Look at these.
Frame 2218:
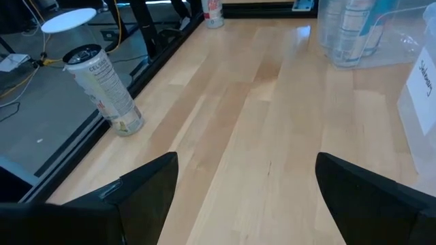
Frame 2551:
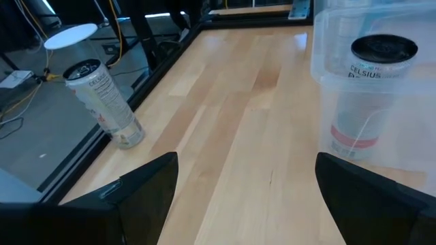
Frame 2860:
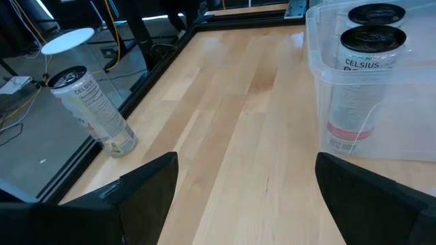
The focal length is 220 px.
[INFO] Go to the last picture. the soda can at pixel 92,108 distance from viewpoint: 317 millimeters
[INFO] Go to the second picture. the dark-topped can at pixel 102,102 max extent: 159 millimeters
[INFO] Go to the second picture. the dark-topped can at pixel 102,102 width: 55 millimeters
